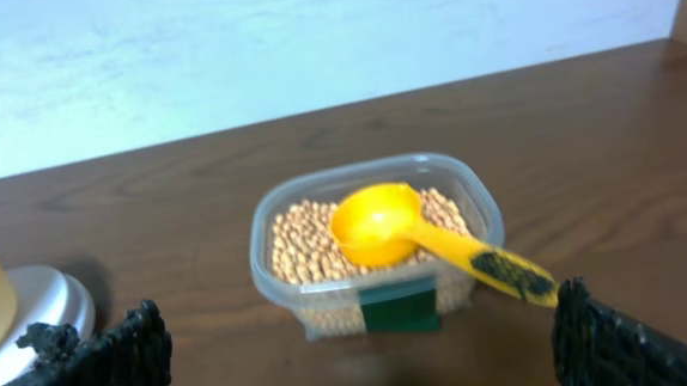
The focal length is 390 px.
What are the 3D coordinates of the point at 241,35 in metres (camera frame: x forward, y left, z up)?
(0.493, 0.129, 0.199)

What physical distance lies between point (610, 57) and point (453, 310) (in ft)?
1.646

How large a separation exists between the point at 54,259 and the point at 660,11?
2.721 feet

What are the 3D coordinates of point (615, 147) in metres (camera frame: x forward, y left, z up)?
(0.393, -0.281, 0.047)

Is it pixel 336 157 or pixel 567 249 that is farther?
pixel 336 157

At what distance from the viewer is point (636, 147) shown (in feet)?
1.273

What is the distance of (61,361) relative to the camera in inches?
2.82

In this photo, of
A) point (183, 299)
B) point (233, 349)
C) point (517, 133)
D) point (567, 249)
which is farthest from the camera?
point (517, 133)

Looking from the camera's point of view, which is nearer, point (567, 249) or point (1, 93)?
point (567, 249)

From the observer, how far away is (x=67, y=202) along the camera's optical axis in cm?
48.1

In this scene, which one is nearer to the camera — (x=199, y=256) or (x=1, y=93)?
(x=199, y=256)

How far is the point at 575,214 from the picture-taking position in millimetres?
328

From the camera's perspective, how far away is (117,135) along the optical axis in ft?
1.803

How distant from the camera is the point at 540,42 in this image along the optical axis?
0.549 metres

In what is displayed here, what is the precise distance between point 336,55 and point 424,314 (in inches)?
15.16

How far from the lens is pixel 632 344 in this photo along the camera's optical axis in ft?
0.219

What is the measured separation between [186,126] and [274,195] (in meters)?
0.331

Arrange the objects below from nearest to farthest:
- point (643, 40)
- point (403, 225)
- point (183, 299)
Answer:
1. point (403, 225)
2. point (183, 299)
3. point (643, 40)

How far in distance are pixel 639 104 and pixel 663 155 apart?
10.8 cm

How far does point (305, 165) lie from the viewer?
1.501 feet

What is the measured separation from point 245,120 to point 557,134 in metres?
0.403

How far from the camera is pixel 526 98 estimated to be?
50.0cm

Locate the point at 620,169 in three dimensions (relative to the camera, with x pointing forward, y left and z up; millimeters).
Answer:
(366, -266, 23)
